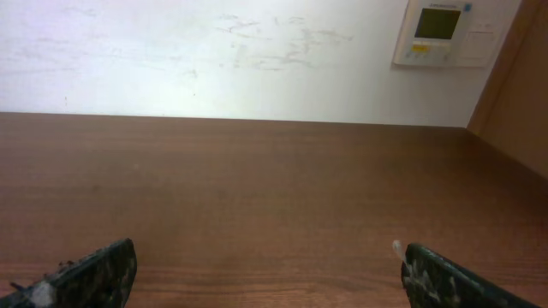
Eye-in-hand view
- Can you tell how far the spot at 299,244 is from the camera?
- about 0.322m
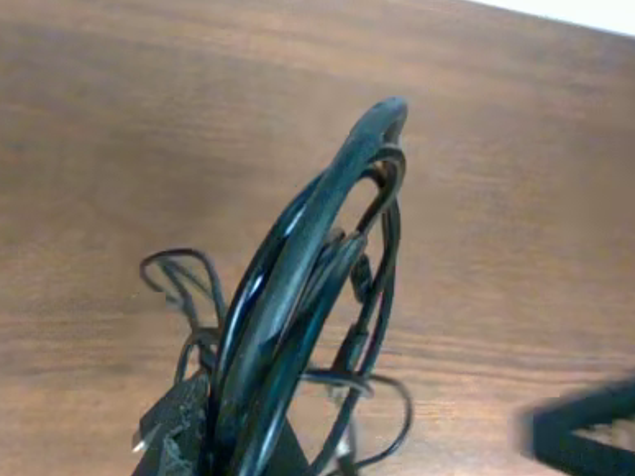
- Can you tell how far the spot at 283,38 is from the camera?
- about 0.491m
